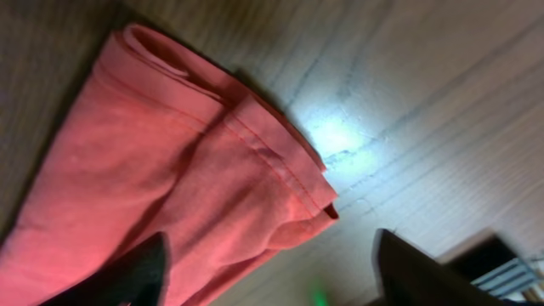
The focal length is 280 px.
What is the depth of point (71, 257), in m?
0.166
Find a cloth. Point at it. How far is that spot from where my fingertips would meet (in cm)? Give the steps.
Where the fingertips would meet: pixel (268, 253), depth ≈ 9.5 cm
Cloth: pixel (178, 161), depth ≈ 14.2 cm
Forward = object depth - fingertip depth = 14.2 - 9.5 = 4.7 cm
Right of the fingertips ≈ -4.7 cm
Down from the fingertips ≈ -3.0 cm
Distance = √(forward² + right² + down²) = √(4.7² + (-4.7)² + (-3.0)²) = 7.3 cm
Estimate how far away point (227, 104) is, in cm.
13.4
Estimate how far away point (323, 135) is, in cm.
16.0
